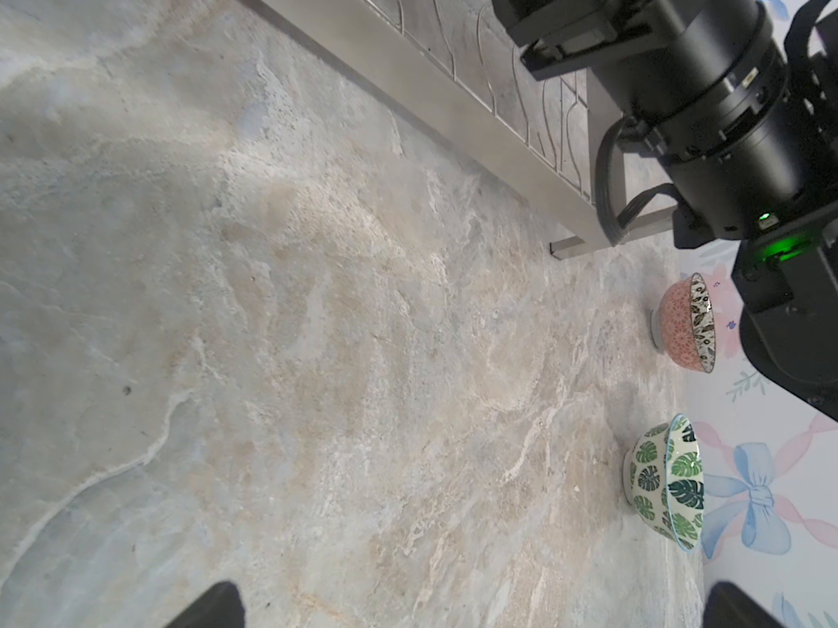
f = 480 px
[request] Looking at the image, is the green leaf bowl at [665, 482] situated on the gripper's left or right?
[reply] Right, as far as I can tell.
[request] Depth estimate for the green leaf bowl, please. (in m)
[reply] It's 0.430 m away.
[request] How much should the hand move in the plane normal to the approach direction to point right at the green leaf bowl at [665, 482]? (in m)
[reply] Move the gripper 0.172 m to the right and 0.218 m down.
